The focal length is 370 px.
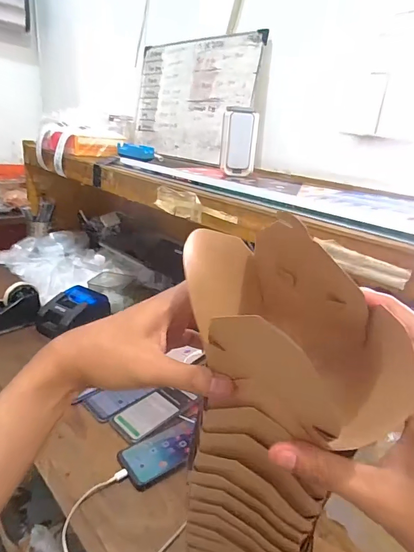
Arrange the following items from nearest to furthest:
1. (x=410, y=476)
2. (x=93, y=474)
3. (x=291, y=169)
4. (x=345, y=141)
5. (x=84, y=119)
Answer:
(x=410, y=476) → (x=93, y=474) → (x=345, y=141) → (x=291, y=169) → (x=84, y=119)

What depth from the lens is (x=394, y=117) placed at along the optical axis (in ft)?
2.997

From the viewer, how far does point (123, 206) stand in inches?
62.27

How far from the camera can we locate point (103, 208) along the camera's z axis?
156.8 centimetres

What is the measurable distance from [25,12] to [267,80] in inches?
63.27

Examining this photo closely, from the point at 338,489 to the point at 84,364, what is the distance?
0.590ft

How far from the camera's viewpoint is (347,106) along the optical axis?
0.989 metres

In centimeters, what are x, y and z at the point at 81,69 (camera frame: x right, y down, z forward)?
(-65.4, -107.5, 190.8)

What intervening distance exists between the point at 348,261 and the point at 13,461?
18.48 inches

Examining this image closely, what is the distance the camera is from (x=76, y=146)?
1.116m

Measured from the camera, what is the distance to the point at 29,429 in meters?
0.255

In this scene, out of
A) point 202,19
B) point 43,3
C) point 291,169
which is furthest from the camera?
point 43,3

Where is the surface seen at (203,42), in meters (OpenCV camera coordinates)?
(-0.013, -0.770, 1.205)

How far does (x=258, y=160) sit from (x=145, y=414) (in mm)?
861

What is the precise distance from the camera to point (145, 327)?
27.5 cm

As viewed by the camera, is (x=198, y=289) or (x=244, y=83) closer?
(x=198, y=289)

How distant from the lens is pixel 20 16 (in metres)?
1.967

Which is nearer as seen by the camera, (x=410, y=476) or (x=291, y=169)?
(x=410, y=476)

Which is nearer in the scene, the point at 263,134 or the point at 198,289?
the point at 198,289

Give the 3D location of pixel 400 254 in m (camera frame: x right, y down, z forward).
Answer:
(0.263, -0.029, 0.498)

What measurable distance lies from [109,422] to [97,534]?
0.192 metres

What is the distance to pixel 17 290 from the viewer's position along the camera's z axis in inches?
36.52

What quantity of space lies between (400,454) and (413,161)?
0.902 meters
